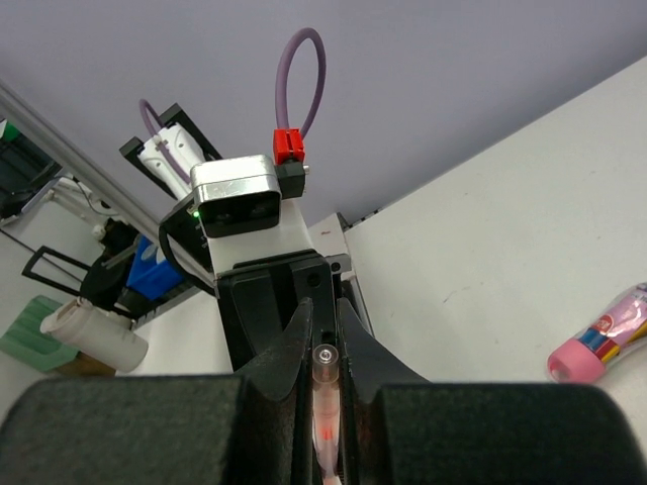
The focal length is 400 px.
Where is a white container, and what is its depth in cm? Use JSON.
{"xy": [77, 323], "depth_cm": 75.7}
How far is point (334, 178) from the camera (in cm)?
77.5
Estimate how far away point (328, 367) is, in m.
0.117
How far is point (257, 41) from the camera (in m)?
0.606
